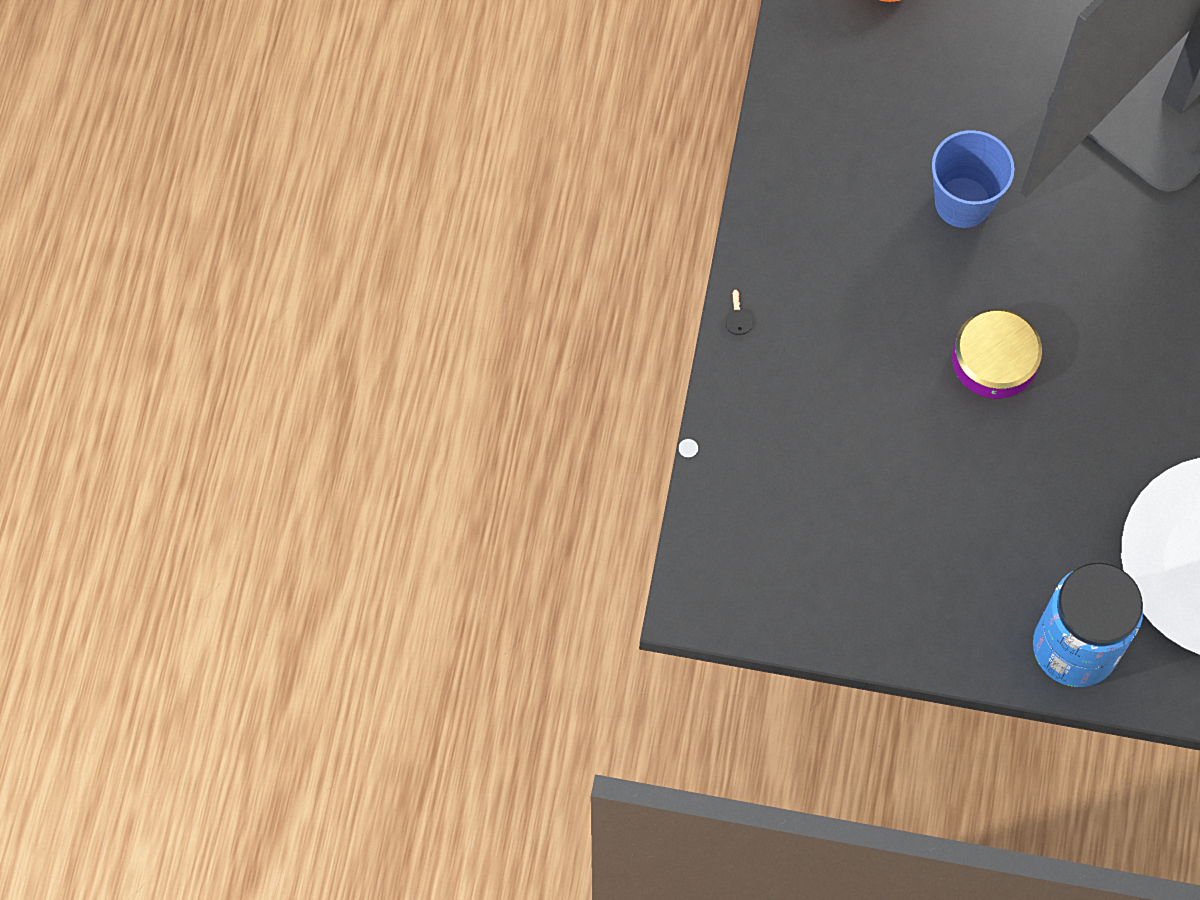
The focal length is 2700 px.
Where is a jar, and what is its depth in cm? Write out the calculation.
Location: (1088, 624)
Endpoints: (1048, 603), (1127, 645)
Apparent span = √((1127 − 1048)² + (645 − 603)²) = 89 px
Actual span ≈ 8.0 cm
Depth = focal length × actual span / apparent span = 2700 × 8.0 / 89 = 242.7 cm
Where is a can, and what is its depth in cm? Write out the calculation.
Location: (997, 353)
Endpoints: (983, 395), (1011, 311)
Apparent span = √((1011 − 983)² + (395 − 311)²) = 89 px
Actual span ≈ 8.9 cm
Depth = focal length × actual span / apparent span = 2700 × 8.9 / 89 = 270.0 cm
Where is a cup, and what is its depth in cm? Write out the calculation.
Location: (970, 177)
Endpoints: (973, 130), (973, 226)
Apparent span = 226 − 130 = 96 px
Actual span ≈ 9.6 cm
Depth = focal length × actual span / apparent span = 2700 × 9.6 / 96 = 270.0 cm
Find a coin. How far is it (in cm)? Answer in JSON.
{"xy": [688, 448], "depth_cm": 264.5}
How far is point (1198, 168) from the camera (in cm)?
274.4
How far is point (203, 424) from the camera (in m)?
3.408
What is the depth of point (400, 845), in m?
3.217
